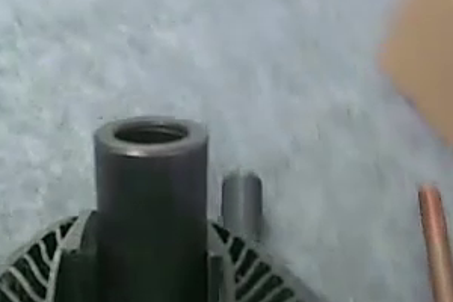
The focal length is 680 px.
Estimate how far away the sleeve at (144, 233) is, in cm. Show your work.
True size ≈ 1.9 cm
Endpoints: (98, 233), (206, 233)
Size in pixels = 206 − 98 = 108 px
Depth = focal length × true size / size in pixels = 680 × 1.9 / 108 = 12.0 cm
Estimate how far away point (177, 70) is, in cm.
35.1
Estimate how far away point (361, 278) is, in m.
0.288
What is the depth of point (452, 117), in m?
0.335
